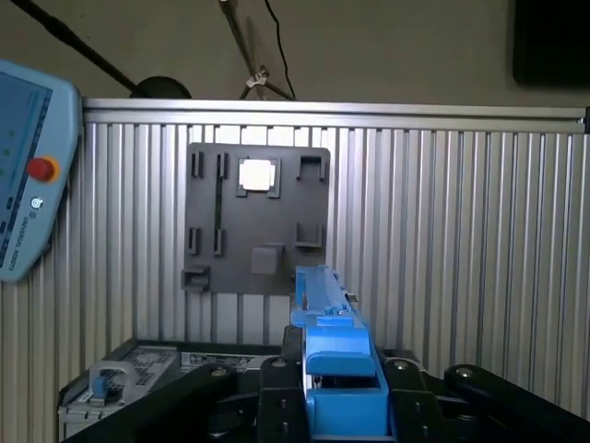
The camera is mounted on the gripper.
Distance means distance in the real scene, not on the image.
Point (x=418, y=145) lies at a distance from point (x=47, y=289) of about 59 centimeters.
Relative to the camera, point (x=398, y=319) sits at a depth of 54 centimeters.
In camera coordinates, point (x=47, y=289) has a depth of 54 centimeters.
